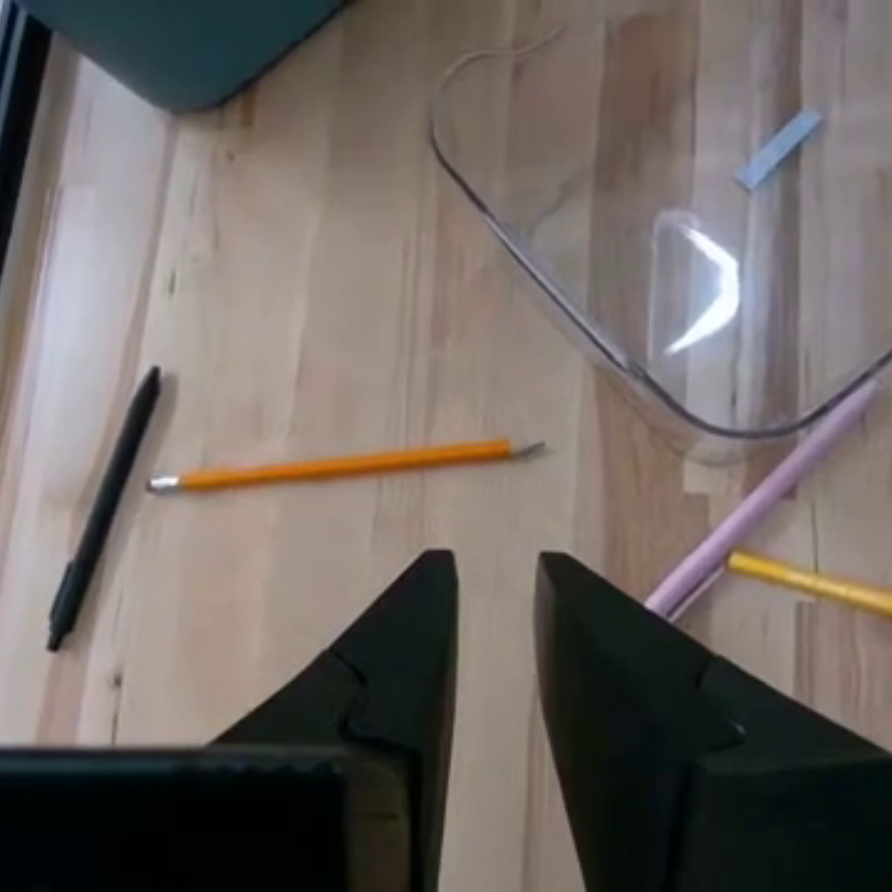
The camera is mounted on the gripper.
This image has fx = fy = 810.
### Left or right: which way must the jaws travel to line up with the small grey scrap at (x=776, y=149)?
right

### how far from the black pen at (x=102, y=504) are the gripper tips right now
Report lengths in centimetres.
32.9 cm

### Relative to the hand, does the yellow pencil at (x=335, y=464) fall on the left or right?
left

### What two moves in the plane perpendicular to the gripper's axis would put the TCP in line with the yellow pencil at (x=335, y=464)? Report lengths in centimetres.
left: 5.6 cm, down: 7.5 cm

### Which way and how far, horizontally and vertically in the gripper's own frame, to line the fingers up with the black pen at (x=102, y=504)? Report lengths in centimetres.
left: 17.3 cm, down: 10.1 cm

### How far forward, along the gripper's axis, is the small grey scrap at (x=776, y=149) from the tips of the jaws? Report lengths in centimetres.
28.0 cm

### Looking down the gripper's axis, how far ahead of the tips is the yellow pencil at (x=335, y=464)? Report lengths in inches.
9.8 in

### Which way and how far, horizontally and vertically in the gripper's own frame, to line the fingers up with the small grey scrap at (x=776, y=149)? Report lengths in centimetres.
right: 13.9 cm, up: 6.1 cm

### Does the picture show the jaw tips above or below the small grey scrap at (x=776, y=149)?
below

